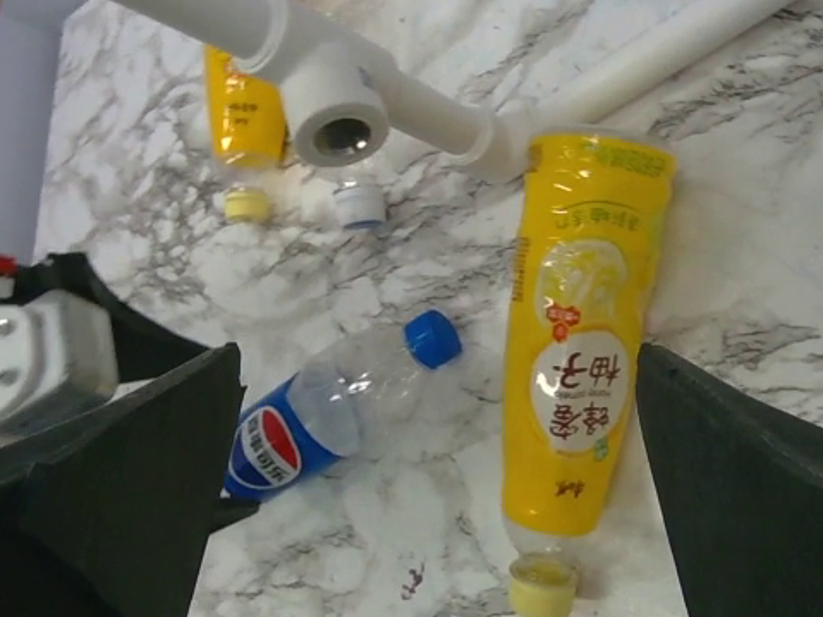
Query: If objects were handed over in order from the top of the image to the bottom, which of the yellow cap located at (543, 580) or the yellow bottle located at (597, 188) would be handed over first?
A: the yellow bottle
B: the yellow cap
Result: A
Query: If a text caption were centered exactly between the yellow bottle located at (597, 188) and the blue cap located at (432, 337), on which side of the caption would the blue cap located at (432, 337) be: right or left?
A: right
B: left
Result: B
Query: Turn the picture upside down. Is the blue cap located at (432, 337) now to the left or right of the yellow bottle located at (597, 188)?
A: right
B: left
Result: A
